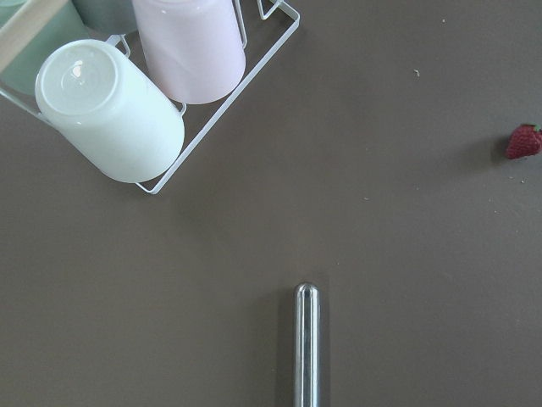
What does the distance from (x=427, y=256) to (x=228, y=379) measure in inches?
8.60

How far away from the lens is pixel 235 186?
1.246 ft

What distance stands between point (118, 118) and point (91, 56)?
1.47 inches

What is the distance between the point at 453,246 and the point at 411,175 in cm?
7.8

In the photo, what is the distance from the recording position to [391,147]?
386 mm

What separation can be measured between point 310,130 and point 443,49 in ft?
0.524

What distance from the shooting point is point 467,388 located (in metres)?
0.363

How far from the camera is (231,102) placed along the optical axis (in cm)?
38.8

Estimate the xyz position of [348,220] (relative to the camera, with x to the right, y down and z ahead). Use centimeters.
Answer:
(7.4, 1.4, 37.8)

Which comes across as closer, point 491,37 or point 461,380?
point 461,380

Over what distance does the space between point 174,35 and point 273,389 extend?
0.303 meters

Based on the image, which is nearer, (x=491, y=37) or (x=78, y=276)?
(x=78, y=276)

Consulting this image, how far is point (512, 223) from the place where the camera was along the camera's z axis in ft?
1.248

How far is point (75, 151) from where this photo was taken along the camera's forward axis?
380 mm

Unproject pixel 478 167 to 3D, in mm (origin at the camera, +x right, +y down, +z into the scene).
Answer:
(203, -38, 386)

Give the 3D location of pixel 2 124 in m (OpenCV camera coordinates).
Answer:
(-0.262, -0.079, 0.382)

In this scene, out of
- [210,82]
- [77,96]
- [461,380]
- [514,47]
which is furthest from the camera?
[514,47]

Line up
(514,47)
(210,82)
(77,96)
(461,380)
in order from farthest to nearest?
(514,47) → (461,380) → (210,82) → (77,96)

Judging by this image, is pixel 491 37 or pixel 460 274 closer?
pixel 460 274

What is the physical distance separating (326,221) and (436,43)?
21.4cm

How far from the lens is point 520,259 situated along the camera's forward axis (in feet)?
1.236

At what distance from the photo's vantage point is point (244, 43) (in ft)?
1.278

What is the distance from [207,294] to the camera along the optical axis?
0.368 m
